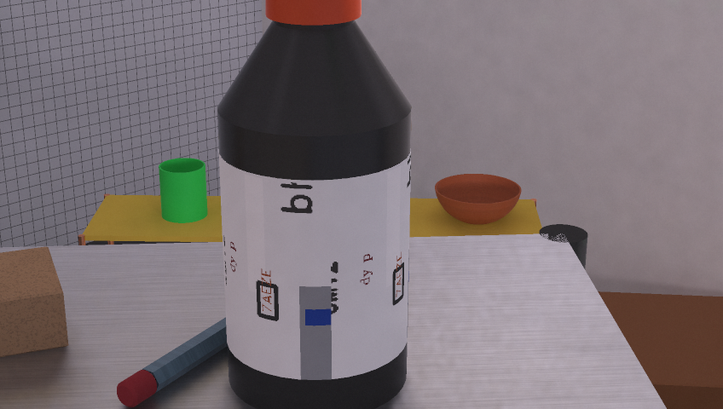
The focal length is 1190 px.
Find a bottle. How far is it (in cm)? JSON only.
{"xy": [315, 215], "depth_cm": 36.6}
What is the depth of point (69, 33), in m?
3.96
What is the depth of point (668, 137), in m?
3.33
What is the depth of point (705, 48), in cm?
317.3
